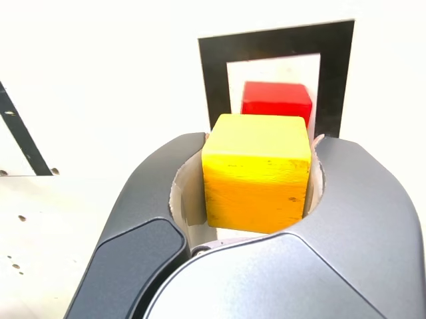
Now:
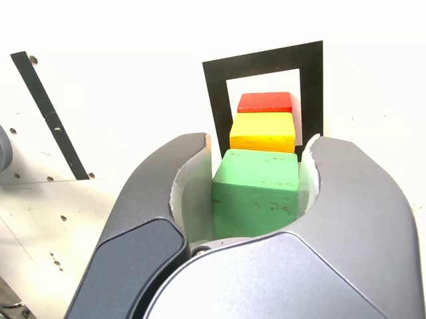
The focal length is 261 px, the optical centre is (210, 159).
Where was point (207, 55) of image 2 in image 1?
[206, 29]
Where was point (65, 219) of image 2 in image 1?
[24, 219]
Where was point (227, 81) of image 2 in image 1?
[229, 64]
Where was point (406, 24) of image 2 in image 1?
out of view
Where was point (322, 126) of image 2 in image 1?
[339, 125]
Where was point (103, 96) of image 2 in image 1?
[68, 74]
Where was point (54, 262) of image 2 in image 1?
[13, 265]
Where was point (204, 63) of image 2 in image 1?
[200, 40]
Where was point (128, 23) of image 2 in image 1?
out of view
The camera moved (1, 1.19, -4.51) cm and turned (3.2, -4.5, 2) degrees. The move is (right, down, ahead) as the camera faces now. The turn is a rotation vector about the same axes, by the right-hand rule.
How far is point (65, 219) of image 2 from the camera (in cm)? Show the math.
In image 1: (24, 219)
Lens distortion: small
Corrected for the turn = (24, 219) rotated by (-3.2, 4.5, -2) degrees = (53, 237)
Parallax in y = 237 − 219 = 18 px
Pixels from centre = 237 − 159 = 78 px
Depth = (focal length × move down − pixels from centre × move ahead) / parallax = (261 × 1.19 − 78 × (-4.51)) / 18 = (310.59 − (-351.78)) / 18 = 662.37 / 18 = 36.8 cm
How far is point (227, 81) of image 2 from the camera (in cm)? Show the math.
In image 1: (229, 64)
Lens distortion: small
Corrected for the turn = (229, 64) rotated by (-3.2, 4.5, -2) degrees = (246, 79)
Parallax in x = 246 − 227 = 19 px
Pixels from centre = 246 − 210 = 36 px
Depth = (focal length × move right − pixels from centre × move ahead) / parallax = (261 × 1 − 36 × (-4.51)) / 19 = (261 − (-162.36)) / 19 = 423.36 / 19 = 22.3 cm
